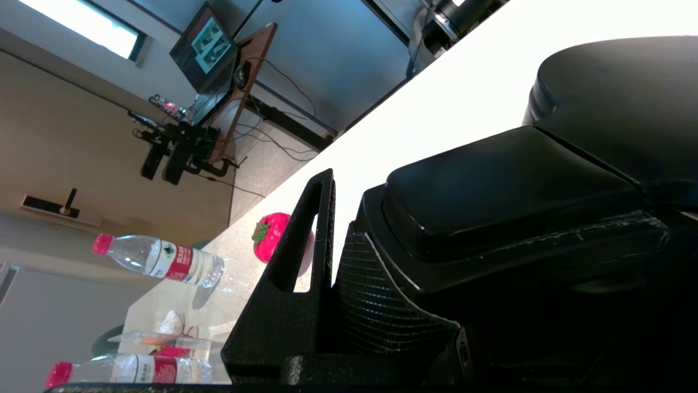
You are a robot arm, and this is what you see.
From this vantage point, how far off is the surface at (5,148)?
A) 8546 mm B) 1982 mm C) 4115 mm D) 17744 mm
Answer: B) 1982 mm
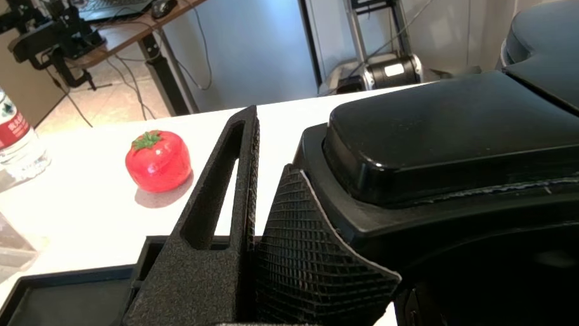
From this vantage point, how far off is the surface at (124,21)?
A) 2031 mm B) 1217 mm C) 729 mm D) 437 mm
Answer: B) 1217 mm
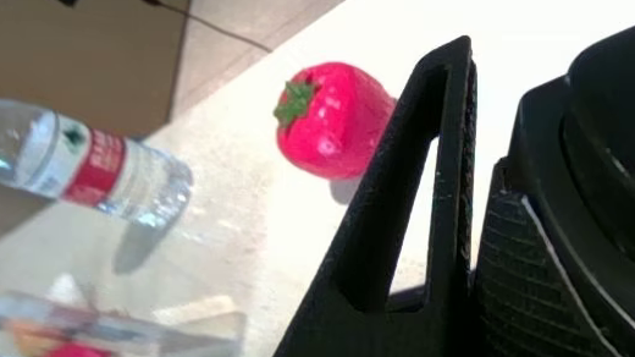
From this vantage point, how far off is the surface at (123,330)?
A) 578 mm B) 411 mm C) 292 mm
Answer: A) 578 mm
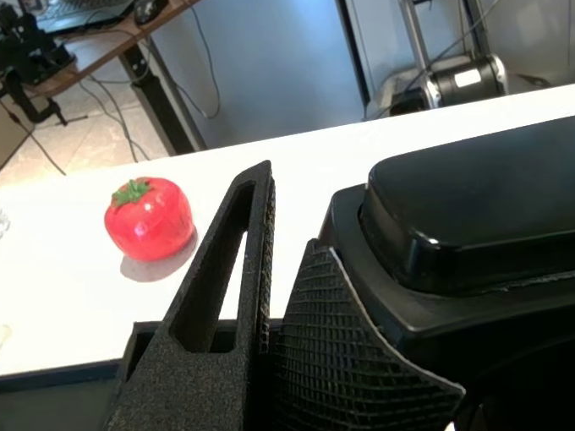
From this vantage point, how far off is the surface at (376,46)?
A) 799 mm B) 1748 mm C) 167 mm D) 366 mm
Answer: B) 1748 mm
